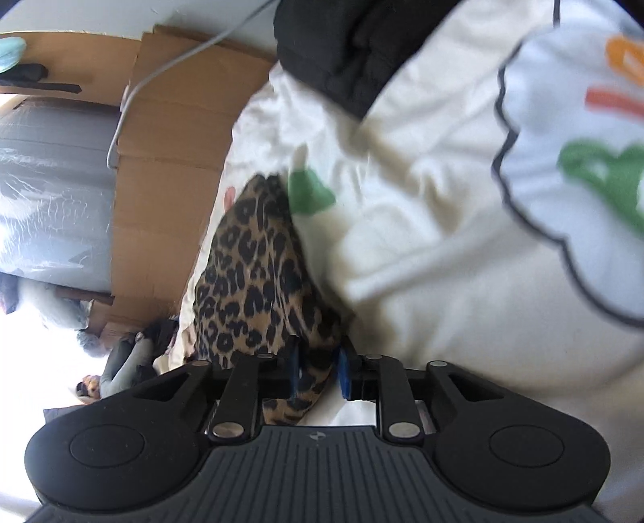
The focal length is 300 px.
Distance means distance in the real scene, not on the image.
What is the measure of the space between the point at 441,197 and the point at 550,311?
0.066 meters

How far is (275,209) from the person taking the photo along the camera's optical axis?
0.211m

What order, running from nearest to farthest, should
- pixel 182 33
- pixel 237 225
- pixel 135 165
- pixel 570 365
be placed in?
pixel 570 365
pixel 237 225
pixel 182 33
pixel 135 165

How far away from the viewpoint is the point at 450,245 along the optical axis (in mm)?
111

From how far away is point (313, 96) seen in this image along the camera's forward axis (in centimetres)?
20.6

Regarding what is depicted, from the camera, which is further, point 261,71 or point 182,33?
point 261,71

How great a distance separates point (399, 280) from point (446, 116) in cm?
8.5

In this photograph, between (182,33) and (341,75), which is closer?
(341,75)

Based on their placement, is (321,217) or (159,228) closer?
(321,217)

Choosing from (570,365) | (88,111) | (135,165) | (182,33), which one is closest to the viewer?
(570,365)

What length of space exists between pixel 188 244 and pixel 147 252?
0.114 metres

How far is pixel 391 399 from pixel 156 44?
1.557 ft

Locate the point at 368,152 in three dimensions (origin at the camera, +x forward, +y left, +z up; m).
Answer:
(0.165, -0.029, 0.071)

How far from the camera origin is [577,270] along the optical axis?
0.222 ft

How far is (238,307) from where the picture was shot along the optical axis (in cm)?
23.9

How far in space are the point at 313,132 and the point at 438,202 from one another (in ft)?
0.477

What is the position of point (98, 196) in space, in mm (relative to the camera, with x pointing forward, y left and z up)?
(534, 508, 176)

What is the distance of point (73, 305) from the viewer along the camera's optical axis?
71.2 cm

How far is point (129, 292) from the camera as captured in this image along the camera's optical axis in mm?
755

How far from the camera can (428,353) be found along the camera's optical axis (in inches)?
4.63

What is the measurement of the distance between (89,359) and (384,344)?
1130 mm

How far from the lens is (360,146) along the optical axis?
171 mm

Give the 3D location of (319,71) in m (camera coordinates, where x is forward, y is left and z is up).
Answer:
(0.197, 0.000, 0.158)
